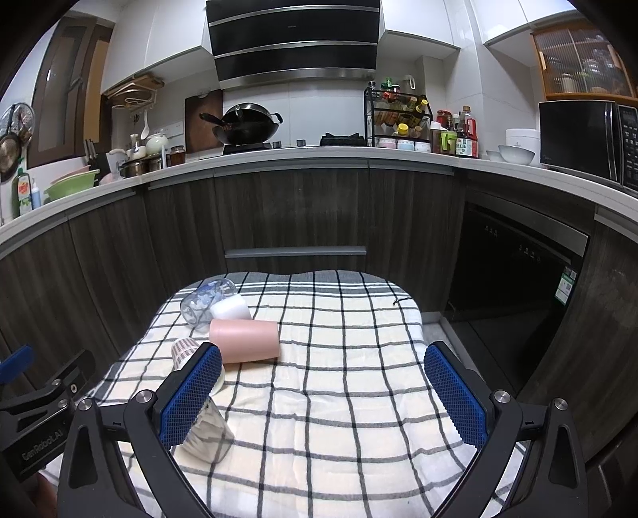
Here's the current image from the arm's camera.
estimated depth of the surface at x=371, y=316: 0.48 metres
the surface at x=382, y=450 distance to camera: 0.23 metres
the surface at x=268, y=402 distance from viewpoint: 0.30 metres
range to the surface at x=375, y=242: 0.96 metres
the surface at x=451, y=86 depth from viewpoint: 0.93 metres
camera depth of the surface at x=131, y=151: 1.05 metres
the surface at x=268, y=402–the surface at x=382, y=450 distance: 0.16 metres
